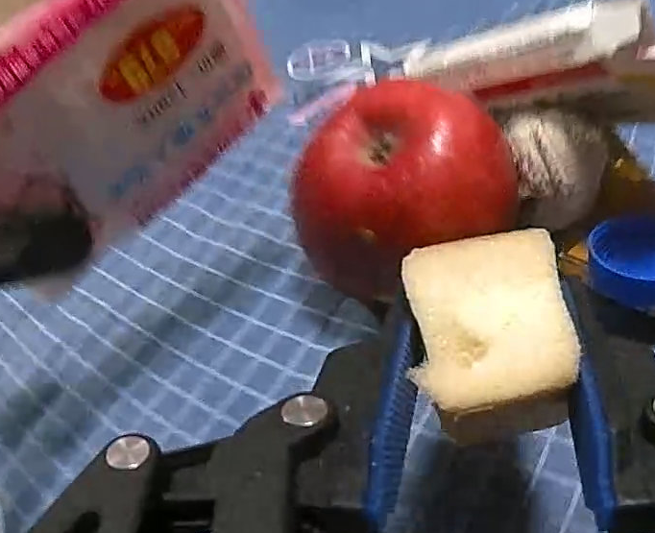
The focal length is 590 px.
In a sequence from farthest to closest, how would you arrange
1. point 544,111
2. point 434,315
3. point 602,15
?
point 544,111 → point 602,15 → point 434,315

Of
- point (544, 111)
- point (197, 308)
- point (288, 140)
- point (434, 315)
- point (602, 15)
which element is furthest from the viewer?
point (288, 140)

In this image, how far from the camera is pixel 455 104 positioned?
0.599ft

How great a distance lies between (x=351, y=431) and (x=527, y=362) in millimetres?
32

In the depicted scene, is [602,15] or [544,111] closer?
[602,15]

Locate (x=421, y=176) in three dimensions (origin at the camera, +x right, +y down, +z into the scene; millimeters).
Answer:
(28, -27, 172)

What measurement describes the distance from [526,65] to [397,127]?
0.168 feet

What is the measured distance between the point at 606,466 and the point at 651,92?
5.70 inches

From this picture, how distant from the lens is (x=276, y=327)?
22.1cm

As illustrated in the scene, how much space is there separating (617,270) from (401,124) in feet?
0.269

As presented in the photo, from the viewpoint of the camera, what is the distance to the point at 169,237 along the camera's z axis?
27.4 cm

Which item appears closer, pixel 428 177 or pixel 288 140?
pixel 428 177

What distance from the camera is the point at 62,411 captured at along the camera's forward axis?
0.709ft

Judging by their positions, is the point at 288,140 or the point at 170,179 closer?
the point at 170,179

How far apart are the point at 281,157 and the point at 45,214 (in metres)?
0.150

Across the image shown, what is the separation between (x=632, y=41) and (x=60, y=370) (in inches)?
9.89

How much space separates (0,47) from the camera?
0.140 metres

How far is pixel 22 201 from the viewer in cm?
16.3

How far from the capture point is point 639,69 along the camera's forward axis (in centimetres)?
15.8

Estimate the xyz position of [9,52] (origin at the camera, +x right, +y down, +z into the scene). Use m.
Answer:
(-0.094, -0.052, 0.141)

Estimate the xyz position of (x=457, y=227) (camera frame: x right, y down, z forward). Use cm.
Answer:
(3.9, -1.2, 17.2)

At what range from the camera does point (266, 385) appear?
0.204 metres

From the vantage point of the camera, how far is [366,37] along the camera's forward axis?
0.378m
